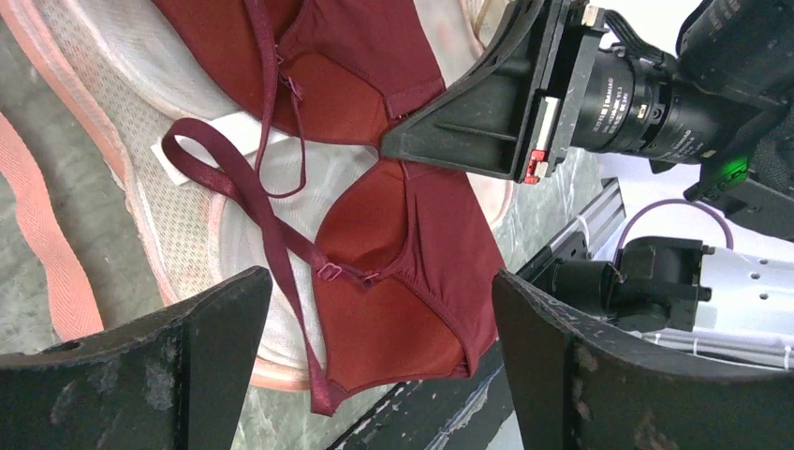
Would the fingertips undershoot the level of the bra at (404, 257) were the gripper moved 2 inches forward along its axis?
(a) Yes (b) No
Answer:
a
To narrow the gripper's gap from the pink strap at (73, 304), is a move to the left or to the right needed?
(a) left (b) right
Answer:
a
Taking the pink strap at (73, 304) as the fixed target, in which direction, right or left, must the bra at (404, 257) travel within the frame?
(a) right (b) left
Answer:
b
